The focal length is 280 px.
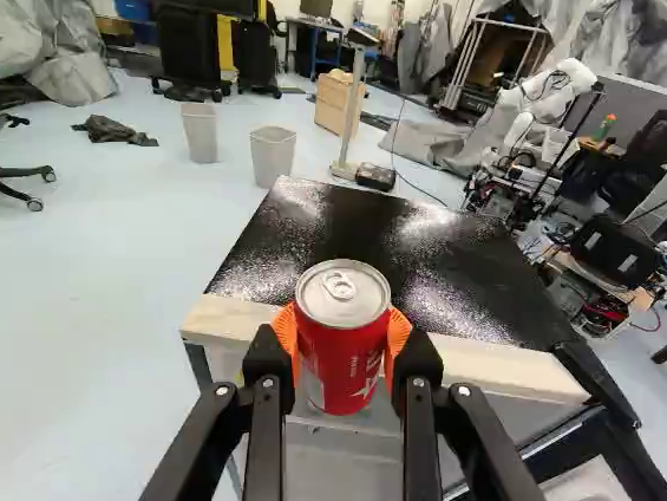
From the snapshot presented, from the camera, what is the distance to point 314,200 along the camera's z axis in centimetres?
54.8

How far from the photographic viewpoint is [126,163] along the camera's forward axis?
2.225 metres

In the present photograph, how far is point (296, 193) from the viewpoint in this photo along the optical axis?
0.560 meters

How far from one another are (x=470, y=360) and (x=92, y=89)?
4471 mm

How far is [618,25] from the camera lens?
2.415 m

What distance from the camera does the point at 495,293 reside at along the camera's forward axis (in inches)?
15.51

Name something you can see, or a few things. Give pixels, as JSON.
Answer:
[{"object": "red drink can", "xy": [345, 342]}]

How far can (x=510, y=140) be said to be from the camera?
208.5cm

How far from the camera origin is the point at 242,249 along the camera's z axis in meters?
0.405

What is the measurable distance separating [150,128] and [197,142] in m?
0.952

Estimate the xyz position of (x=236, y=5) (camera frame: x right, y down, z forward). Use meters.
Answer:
(-0.987, -2.498, 3.041)

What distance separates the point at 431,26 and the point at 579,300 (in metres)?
7.246

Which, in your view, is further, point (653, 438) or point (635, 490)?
point (653, 438)

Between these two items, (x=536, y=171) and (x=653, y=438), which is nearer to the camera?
(x=653, y=438)

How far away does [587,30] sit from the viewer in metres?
2.495

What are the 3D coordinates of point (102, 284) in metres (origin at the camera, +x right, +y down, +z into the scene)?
(-1.033, 0.154, 1.292)

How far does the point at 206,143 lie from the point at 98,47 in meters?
2.354

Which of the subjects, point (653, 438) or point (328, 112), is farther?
point (328, 112)
